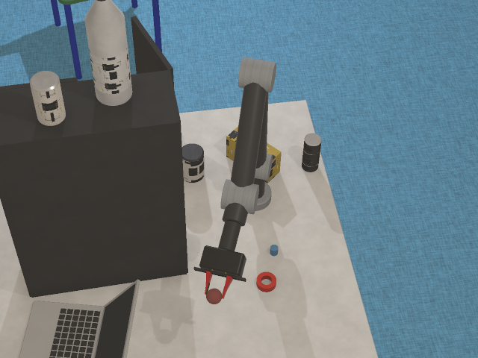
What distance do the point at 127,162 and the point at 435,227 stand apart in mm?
1786

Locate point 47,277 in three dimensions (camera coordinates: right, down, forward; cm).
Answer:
(-52.9, 27.3, 255.7)

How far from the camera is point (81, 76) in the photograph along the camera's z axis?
4.163m

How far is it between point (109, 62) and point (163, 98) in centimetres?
18.5

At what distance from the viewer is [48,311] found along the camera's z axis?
257.6 cm

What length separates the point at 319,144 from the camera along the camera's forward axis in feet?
9.268

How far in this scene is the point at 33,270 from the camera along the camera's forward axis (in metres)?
2.518

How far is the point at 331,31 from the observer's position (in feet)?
14.404

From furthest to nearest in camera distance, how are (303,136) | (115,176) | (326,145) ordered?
(326,145)
(303,136)
(115,176)

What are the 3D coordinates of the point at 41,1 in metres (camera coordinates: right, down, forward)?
(-0.959, -0.861, 4.494)

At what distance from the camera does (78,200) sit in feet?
7.622

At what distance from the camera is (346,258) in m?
2.718

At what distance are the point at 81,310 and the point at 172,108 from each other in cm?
71.3

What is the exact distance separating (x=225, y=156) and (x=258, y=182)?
0.248m

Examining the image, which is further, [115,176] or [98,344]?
[98,344]

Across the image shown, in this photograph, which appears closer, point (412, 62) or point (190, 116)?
point (190, 116)

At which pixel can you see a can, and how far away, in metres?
(311,152), 2.843 metres

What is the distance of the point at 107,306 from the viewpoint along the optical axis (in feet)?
8.402
